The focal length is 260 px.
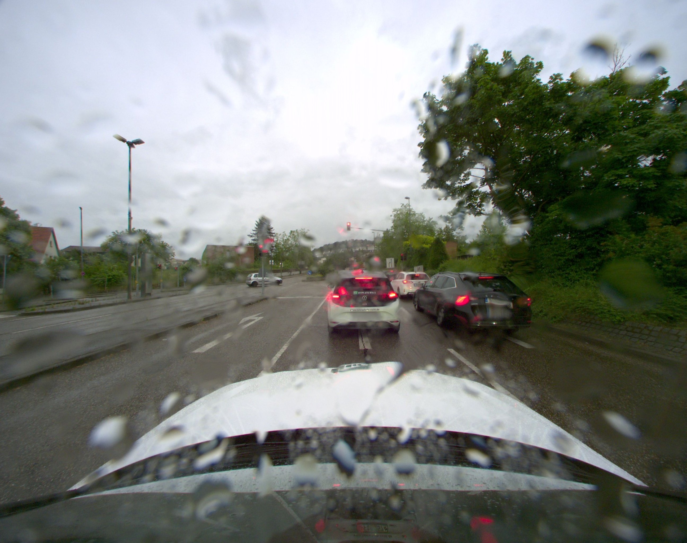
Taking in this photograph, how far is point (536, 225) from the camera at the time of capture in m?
10.7

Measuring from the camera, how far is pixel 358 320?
5.78 metres

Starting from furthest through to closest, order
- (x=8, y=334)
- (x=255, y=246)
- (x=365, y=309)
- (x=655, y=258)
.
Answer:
(x=255, y=246) → (x=8, y=334) → (x=655, y=258) → (x=365, y=309)

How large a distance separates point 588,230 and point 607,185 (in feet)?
4.79

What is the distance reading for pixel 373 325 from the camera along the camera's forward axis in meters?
5.77

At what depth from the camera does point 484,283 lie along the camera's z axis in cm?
552

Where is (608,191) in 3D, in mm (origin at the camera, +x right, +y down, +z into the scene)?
(7188, -2139, 7105)

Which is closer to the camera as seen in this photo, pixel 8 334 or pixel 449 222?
pixel 8 334

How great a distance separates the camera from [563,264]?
8.55 metres

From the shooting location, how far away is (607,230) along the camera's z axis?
7939 millimetres

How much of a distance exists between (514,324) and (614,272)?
4.26m

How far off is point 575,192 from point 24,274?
48007 mm

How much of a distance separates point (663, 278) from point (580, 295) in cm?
165

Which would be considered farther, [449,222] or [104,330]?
[449,222]

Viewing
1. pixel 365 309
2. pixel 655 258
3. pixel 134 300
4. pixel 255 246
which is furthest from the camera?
pixel 255 246

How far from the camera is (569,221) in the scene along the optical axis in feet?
28.7

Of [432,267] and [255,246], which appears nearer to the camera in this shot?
[432,267]

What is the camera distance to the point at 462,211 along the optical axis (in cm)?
1493

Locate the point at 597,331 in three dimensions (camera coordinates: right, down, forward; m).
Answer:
(5.60, 1.37, 5.77)

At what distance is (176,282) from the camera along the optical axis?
3624 centimetres

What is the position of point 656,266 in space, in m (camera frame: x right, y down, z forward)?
(7.48, -0.07, 6.24)

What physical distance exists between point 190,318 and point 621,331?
10.9 m

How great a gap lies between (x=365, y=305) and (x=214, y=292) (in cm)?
1892
